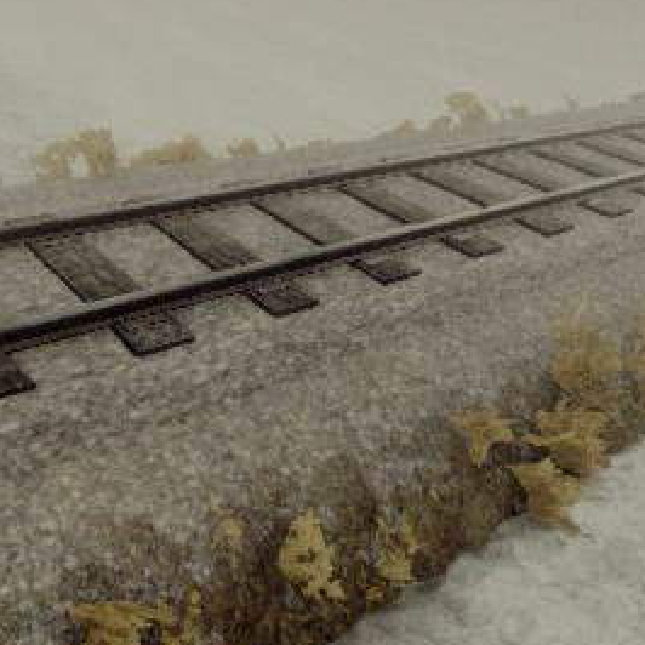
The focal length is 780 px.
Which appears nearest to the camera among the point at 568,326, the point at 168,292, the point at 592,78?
the point at 168,292

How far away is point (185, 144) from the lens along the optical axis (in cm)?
1062

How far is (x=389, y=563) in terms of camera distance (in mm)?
5697

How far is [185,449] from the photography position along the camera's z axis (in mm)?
5470

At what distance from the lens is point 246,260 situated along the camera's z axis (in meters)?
7.57

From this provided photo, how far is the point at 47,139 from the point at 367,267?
6.67 meters

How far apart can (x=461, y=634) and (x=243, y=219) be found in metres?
4.43

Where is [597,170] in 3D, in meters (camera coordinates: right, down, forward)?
(3.91, -2.32, 12.23)

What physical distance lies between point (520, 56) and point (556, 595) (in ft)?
82.1

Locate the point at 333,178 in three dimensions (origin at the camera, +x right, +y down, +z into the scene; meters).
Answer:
(0.12, -1.81, 9.73)

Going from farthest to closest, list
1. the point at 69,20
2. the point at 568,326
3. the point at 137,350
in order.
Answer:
1. the point at 69,20
2. the point at 568,326
3. the point at 137,350

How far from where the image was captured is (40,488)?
15.9 ft

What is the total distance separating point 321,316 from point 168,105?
959cm

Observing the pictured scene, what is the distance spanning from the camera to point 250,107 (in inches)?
638

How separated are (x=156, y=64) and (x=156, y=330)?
44.9 ft

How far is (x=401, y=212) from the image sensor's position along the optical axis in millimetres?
9411

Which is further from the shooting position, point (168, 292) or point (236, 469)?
point (168, 292)

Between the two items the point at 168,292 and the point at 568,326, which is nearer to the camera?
the point at 168,292

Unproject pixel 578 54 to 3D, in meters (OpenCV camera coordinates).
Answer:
(9.40, -10.19, 30.28)

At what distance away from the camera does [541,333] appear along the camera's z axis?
798cm

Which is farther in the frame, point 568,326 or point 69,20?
point 69,20

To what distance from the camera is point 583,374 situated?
7315mm

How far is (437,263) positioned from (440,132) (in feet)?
18.7
